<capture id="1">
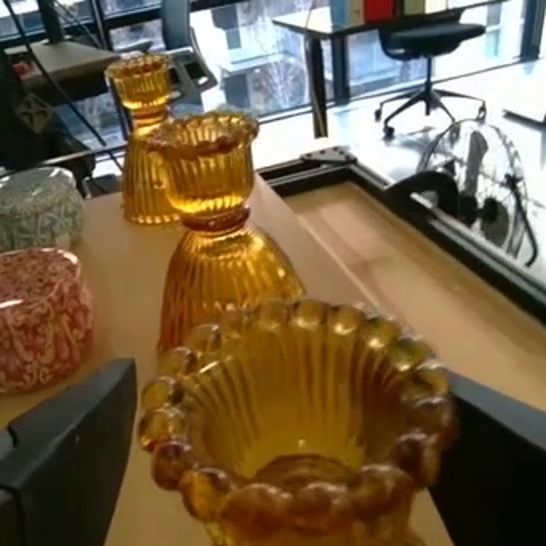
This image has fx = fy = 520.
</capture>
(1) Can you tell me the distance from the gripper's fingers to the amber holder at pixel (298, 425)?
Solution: About 1.2 centimeters.
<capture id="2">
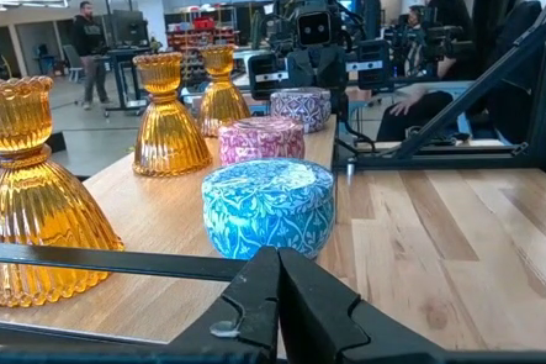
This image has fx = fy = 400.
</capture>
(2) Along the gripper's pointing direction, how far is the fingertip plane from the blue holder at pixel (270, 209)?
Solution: Looks like 5.1 centimeters.
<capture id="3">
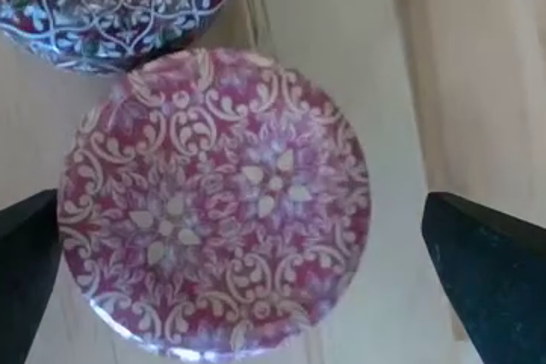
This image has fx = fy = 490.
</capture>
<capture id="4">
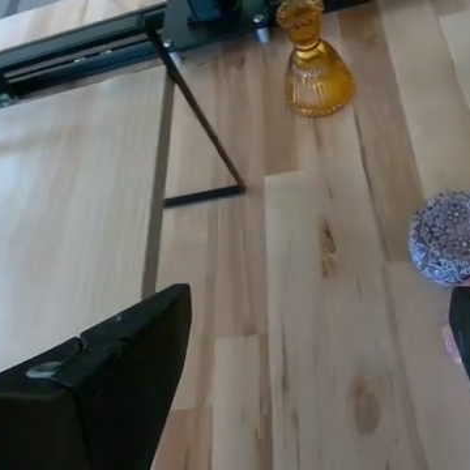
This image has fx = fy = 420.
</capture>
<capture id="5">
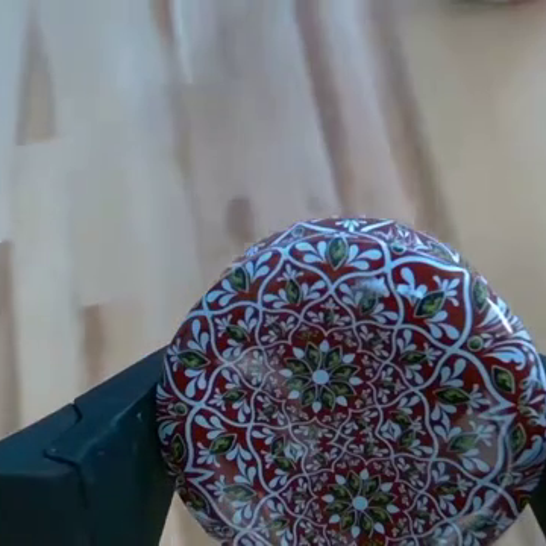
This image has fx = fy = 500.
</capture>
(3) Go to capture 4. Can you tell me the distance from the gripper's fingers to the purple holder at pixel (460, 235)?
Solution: The gap is 19.6 centimeters.
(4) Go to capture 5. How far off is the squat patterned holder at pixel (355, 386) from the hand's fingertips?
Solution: Approximately 3.2 centimeters.
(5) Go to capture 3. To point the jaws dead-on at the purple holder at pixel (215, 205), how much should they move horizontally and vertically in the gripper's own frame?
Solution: Needs 0.7 centimeters left and 1.1 centimeters up to point at the purple holder at pixel (215, 205).
